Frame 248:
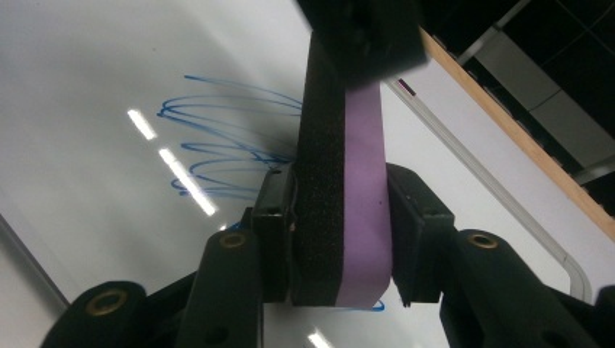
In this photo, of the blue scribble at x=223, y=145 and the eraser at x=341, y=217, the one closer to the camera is the eraser.
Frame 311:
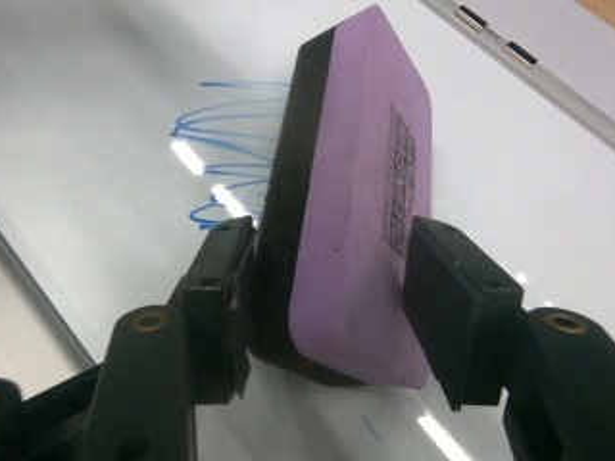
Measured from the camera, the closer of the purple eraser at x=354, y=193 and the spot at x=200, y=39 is the purple eraser at x=354, y=193.
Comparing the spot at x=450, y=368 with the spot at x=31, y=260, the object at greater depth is the spot at x=31, y=260.
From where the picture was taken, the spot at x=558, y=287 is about 0.165 m away.
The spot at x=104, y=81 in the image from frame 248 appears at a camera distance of 0.143 m.
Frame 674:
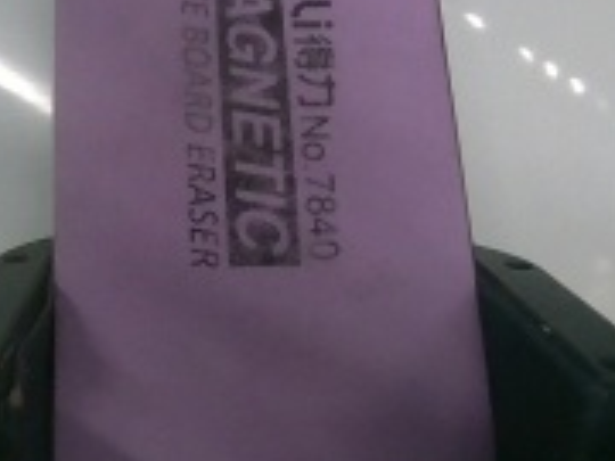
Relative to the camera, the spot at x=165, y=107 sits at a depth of 0.081 m.
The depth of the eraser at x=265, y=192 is 0.080 m.
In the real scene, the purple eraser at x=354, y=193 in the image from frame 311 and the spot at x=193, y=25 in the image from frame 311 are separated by 0.145 m, point to point.
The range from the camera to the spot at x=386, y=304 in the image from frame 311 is 0.092 m.
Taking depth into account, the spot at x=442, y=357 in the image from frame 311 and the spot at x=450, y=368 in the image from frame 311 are 0.003 m apart.
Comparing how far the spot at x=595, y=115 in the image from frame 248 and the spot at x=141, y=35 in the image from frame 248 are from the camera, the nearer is the spot at x=141, y=35 in the image from frame 248.
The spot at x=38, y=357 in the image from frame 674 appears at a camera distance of 0.070 m.
